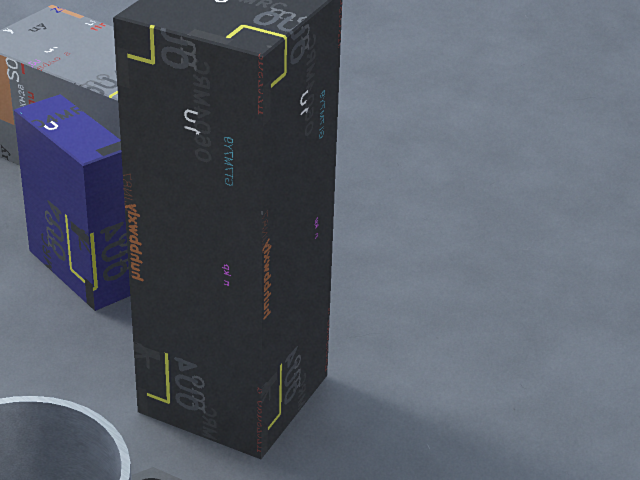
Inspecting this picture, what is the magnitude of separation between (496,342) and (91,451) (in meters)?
0.25

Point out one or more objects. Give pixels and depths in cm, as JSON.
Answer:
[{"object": "box", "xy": [74, 199], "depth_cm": 67.5}]

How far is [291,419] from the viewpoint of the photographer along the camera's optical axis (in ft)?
2.10

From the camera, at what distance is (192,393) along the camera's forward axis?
61.8 centimetres

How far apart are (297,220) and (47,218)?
0.18 m

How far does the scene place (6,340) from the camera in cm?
68.4

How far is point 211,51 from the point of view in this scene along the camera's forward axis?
0.52 m

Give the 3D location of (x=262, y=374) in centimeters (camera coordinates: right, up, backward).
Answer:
(-2.4, -5.7, -59.2)

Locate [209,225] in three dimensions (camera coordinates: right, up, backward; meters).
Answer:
(-0.044, 0.006, -0.560)

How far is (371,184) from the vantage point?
2.657 ft

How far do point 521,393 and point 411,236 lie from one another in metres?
0.14

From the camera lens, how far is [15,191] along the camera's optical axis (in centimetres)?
79.3

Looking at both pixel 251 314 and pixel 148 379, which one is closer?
pixel 251 314

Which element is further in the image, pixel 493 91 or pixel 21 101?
pixel 493 91

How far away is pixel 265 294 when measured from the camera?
0.57 m

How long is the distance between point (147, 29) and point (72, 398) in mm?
205

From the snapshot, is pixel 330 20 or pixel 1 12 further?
pixel 1 12

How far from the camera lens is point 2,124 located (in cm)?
80.6
